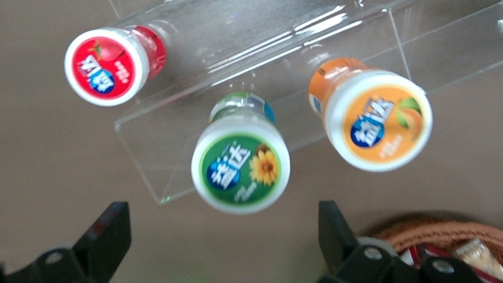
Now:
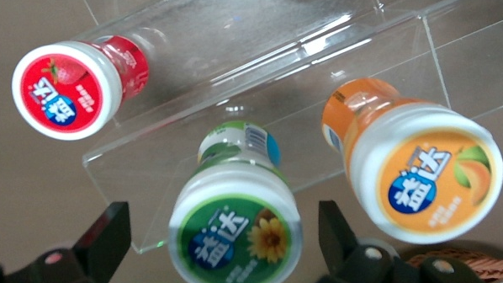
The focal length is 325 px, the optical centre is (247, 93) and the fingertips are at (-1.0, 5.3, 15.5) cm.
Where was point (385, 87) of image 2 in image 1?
[356, 62]
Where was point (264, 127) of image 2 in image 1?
[262, 97]
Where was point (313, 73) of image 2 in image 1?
[302, 55]
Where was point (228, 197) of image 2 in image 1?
[235, 135]
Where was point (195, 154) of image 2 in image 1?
[207, 119]
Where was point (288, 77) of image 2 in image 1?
[282, 58]
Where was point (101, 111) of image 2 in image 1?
[134, 82]
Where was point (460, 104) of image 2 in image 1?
[420, 79]
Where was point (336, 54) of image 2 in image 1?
[320, 38]
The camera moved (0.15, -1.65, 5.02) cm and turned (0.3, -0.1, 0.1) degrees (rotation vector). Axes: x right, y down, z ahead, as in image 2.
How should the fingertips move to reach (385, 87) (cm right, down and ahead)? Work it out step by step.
Same point in image 1: (356, 62)
Lens distortion: small
Without the rotation = (356, 62) rotated by (-0.3, 0.1, -0.1) degrees = (357, 64)
Parallax in x = 357 − 385 = -28 px
Pixels from centre = 357 − 247 = 110 px
Depth = (focal length × move right − pixels from centre × move ahead) ÷ parallax = (325 × 0.15 − 110 × 5.02) ÷ (-28) = (48.75 − 552.2) ÷ (-28) = -503.45 ÷ (-28) = 18.0 cm
Right of the camera = (x − centre x) × depth ÷ focal length = (385 − 247) × 18.0 ÷ 325 = 7.6 cm
Down from the camera = (y − centre y) × depth ÷ focal length = (87 − 93) × 18.0 ÷ 325 = -0.3 cm
Offset = (right, down, depth) − fingertips = (7.6, -0.3, 18.0) − (-1.0, 5.3, 15.5) = (8.6, -5.6, 2.5) cm
If I closed now, would that point be between the fingertips? no
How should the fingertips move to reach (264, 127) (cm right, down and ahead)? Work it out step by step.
Same point in image 1: (262, 97)
Lens distortion: small
Without the rotation = (262, 97) rotated by (-0.3, 0.1, -0.1) degrees = (263, 99)
Parallax in y = 99 − 127 = -28 px
Pixels from centre = 99 − 93 = 6 px
Depth = (focal length × move down − pixels from centre × move ahead) ÷ parallax = (325 × (-1.65) − 6 × 5.02) ÷ (-28) = (-536.25 − 30.12) ÷ (-28) = -566.37 ÷ (-28) = 20.2 cm
Right of the camera = (x − centre x) × depth ÷ focal length = (264 − 247) × 20.2 ÷ 325 = 1.1 cm
Down from the camera = (y − centre y) × depth ÷ focal length = (127 − 93) × 20.2 ÷ 325 = 2.1 cm
Offset = (right, down, depth) − fingertips = (1.1, 2.1, 20.2) − (-1.0, 5.3, 15.5) = (2.1, -3.2, 4.7) cm
If I closed now, would that point be between the fingertips? no
